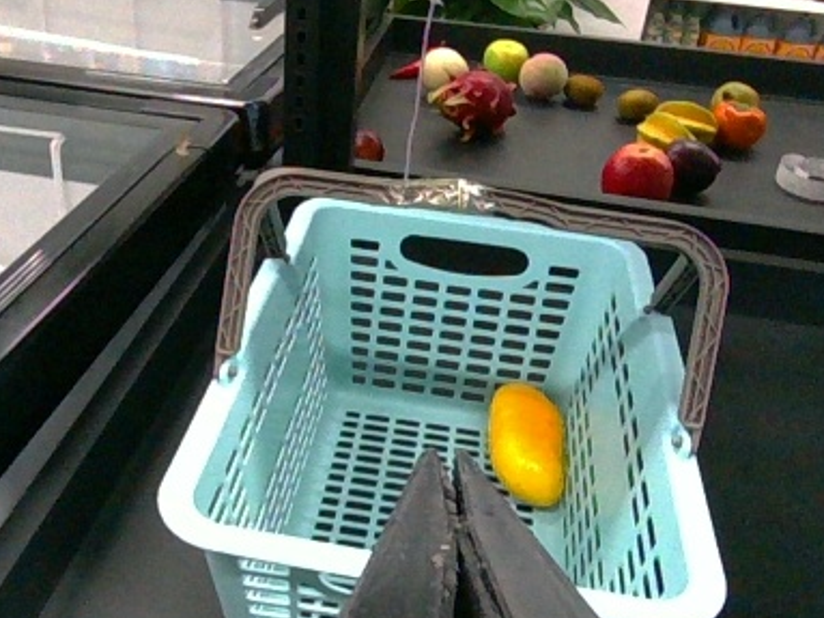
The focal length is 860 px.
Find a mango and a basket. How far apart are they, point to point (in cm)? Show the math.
Mango: at (528, 442), depth ~ 69.9 cm
Basket: at (624, 537), depth ~ 52.0 cm
Difference in the image plane ~ 3.7 cm
Depth difference = 69.9 - 52.0 = 17.9 cm
Straight-line distance = sqrt(difference in the image plane**2 + depth difference**2) = sqrt(3.7**2 + 17.9**2) = 18.3 cm
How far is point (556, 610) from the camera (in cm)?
7.4
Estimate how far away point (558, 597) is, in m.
0.076
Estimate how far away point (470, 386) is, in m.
0.784
